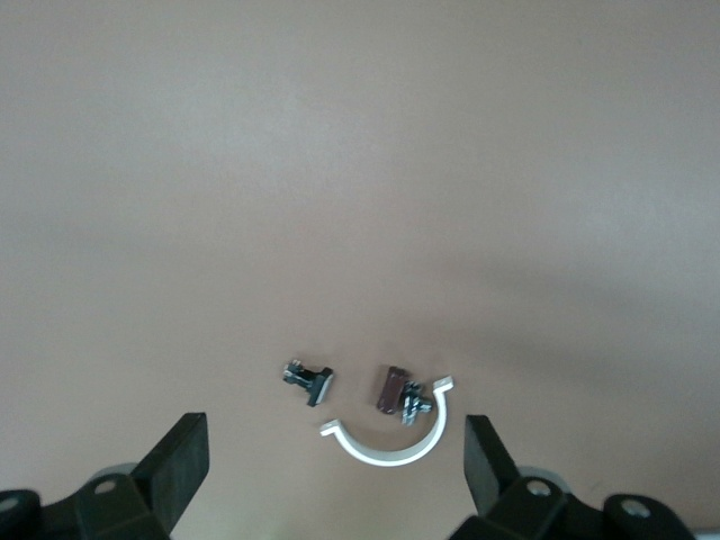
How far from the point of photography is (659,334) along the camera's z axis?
0.58m

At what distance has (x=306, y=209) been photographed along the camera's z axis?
1.919 feet

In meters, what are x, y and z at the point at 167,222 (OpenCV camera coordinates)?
(-0.272, -0.073, 0.602)

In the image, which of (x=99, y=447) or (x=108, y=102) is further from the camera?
(x=99, y=447)

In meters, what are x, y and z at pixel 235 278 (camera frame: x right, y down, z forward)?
(-0.179, 0.005, 0.609)

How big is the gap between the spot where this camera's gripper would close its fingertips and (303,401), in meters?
0.49

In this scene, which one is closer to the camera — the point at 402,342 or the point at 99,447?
the point at 402,342

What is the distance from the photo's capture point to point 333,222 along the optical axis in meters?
0.58

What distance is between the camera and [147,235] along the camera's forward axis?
1.991ft

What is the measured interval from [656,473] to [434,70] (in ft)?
2.08

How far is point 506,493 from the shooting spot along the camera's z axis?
0.362 ft

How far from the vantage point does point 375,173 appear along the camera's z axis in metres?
0.57

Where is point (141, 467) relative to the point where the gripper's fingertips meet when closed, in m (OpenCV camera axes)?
(-0.049, -0.011, -0.048)

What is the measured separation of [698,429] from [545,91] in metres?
0.51

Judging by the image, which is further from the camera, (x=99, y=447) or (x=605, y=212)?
(x=99, y=447)

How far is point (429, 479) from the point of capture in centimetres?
64.3

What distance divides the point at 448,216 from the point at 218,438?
470mm

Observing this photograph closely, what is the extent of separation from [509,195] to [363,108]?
21.7 cm

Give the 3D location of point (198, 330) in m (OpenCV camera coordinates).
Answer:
(-0.238, 0.080, 0.627)

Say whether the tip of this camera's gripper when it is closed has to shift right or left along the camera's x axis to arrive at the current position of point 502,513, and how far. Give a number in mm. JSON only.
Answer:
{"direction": "right", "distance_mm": 42}

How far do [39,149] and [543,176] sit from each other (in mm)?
679

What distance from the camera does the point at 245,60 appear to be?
0.56m

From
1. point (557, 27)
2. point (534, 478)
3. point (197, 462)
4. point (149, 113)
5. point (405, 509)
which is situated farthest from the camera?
point (405, 509)

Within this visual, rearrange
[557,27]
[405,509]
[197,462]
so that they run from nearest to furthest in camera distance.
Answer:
1. [197,462]
2. [557,27]
3. [405,509]

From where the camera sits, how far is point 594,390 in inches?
23.67

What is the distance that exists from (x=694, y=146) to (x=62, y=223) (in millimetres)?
845

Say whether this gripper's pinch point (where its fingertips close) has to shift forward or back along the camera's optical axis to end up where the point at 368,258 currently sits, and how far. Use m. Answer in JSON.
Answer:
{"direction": "forward", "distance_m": 0.427}
